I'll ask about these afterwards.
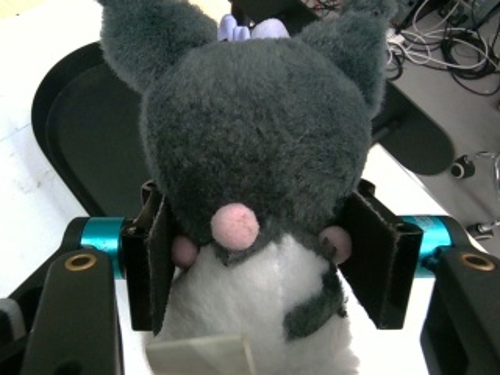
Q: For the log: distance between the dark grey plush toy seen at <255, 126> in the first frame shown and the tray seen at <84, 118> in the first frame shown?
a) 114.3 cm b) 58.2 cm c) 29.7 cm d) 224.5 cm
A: c) 29.7 cm
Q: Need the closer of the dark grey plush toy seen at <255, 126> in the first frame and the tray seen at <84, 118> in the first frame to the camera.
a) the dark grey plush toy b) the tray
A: a) the dark grey plush toy
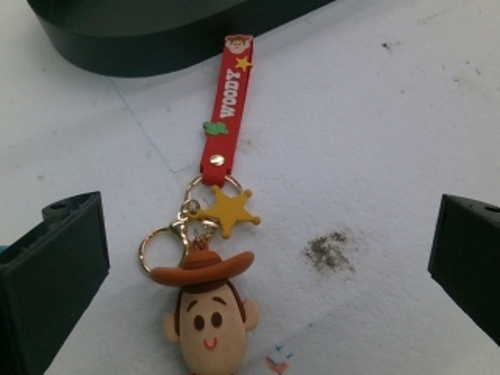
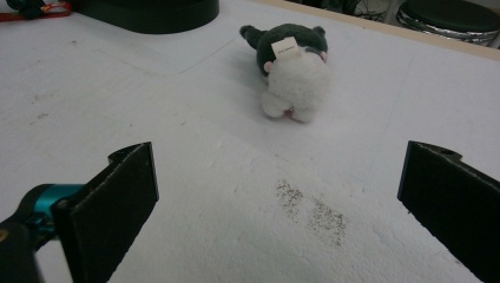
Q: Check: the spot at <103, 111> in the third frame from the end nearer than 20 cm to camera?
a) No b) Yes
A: a) No
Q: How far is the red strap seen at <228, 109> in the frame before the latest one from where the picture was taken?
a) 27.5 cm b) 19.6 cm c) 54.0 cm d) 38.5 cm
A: b) 19.6 cm
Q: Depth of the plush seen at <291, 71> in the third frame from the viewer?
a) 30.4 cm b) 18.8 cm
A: b) 18.8 cm
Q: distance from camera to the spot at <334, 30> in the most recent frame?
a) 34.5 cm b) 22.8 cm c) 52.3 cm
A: a) 34.5 cm
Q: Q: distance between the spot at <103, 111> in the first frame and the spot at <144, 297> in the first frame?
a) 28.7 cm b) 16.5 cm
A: a) 28.7 cm
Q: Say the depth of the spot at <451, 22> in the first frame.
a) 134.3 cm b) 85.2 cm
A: a) 134.3 cm
